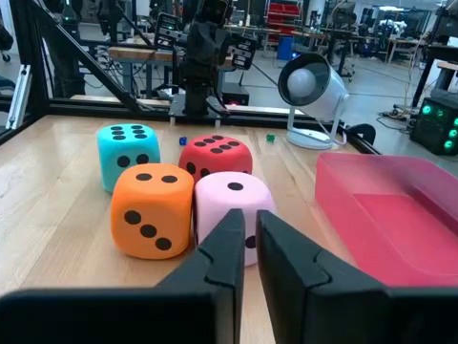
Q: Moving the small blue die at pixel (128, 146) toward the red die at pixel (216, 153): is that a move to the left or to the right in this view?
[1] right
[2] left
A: 1
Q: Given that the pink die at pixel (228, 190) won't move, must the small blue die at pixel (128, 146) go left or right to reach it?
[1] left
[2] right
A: 2
